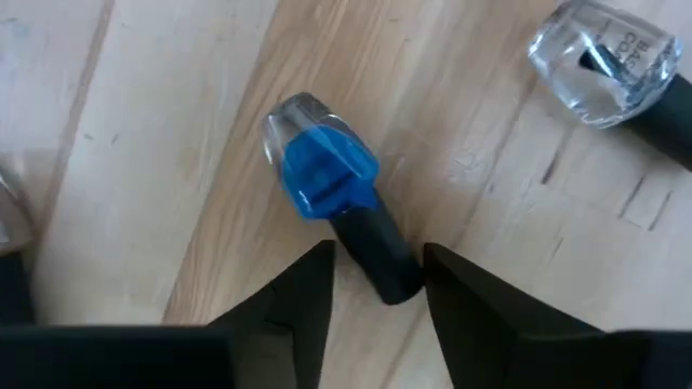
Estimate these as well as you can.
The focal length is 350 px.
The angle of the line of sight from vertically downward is 9°.
